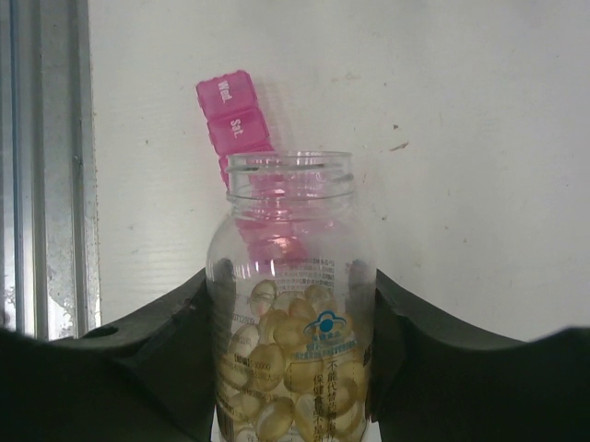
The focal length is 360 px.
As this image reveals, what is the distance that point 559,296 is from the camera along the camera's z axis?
26.0 centimetres

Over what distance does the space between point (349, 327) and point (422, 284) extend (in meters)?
0.188

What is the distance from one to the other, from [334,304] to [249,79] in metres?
0.211

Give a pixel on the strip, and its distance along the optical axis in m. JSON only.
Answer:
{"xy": [235, 114], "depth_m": 0.249}

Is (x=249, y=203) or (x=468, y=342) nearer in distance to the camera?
(x=468, y=342)

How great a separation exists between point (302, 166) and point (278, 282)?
29mm

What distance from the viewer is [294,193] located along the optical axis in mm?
91

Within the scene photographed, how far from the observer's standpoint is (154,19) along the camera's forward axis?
0.283m

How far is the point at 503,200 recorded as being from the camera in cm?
26.9

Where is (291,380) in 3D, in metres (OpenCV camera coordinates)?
(-0.001, 0.039, 0.089)

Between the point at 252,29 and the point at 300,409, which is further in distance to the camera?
the point at 252,29

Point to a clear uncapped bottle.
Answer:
(290, 305)

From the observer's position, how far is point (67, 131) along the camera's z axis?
27.4cm

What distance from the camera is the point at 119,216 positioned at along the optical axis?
264 millimetres

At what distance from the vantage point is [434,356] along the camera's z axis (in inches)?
2.53

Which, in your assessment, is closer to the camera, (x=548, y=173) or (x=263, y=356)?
(x=263, y=356)

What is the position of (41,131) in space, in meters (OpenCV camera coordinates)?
(-0.196, -0.071, 0.274)

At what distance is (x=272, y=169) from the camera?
89 millimetres

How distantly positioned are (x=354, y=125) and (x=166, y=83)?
0.490ft
